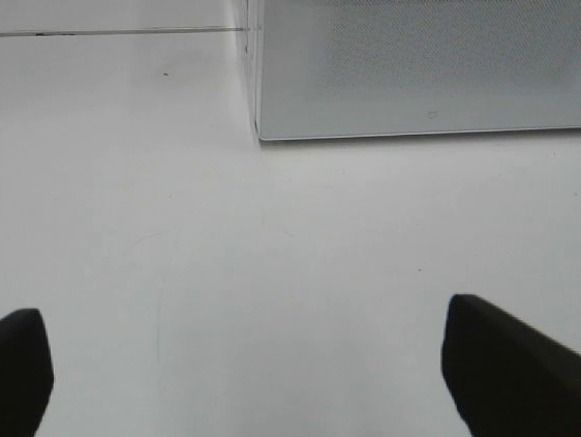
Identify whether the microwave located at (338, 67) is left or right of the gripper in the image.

right

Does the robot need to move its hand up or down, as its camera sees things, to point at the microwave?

up

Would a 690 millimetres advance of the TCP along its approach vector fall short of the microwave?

no

